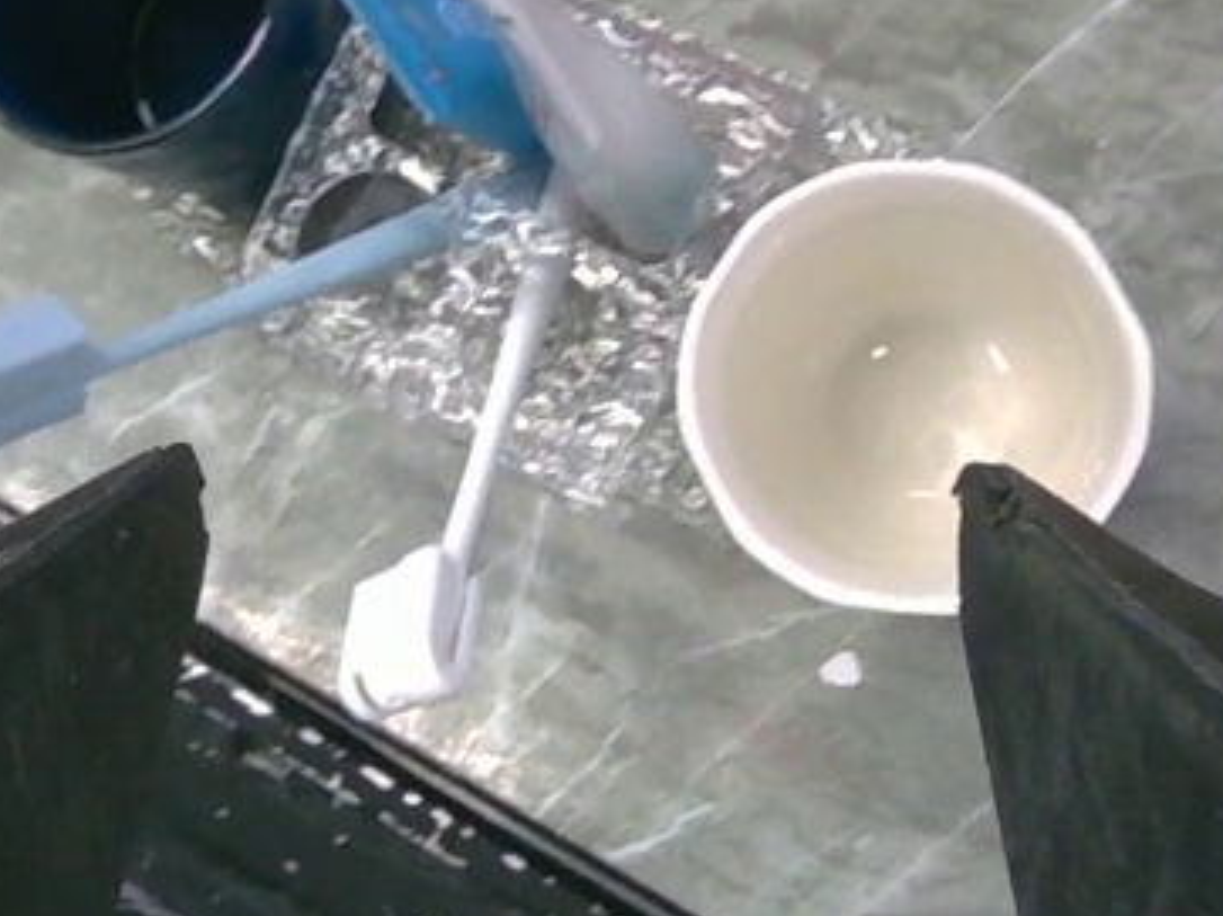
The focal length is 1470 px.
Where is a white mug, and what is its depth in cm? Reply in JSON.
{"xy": [910, 346], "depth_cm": 32.5}
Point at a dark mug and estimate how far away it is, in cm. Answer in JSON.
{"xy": [146, 15], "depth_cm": 41.5}
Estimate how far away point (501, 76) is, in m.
0.301
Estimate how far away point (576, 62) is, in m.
0.246
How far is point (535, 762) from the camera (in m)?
0.383
